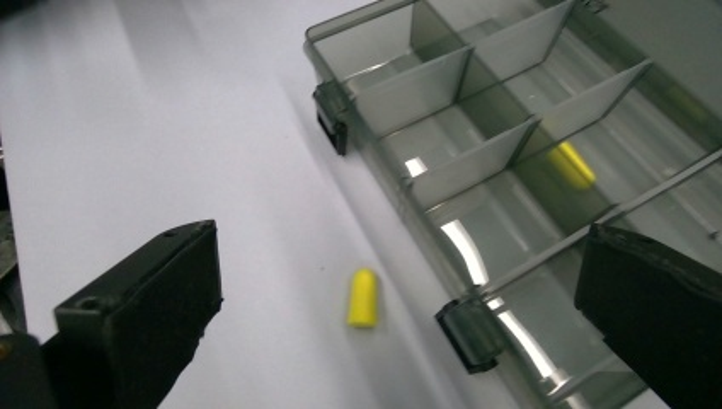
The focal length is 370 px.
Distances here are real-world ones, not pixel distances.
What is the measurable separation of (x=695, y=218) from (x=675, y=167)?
0.028 m

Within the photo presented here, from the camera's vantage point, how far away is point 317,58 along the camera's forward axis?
0.582 feet

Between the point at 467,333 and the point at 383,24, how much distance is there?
0.525ft

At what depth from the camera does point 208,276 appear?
82mm

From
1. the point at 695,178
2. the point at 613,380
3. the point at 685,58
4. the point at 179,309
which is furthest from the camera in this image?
the point at 685,58

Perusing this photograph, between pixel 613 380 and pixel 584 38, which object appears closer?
pixel 613 380

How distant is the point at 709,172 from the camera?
0.173 metres

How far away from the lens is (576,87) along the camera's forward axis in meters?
0.211

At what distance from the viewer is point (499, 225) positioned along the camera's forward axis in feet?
0.587

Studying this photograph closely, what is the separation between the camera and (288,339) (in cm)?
16.2

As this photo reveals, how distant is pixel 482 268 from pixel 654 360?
10.3 centimetres

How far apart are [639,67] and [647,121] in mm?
48

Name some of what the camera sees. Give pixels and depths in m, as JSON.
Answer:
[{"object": "latch", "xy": [470, 334], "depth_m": 0.132}]

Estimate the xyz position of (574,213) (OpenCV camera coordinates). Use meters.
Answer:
(0.093, 0.004, 0.160)

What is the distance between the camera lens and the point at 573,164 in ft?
0.490

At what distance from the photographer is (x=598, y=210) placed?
0.146 meters

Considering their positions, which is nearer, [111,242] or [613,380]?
[613,380]

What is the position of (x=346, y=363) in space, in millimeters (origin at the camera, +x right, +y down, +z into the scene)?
(-6, 68, 157)
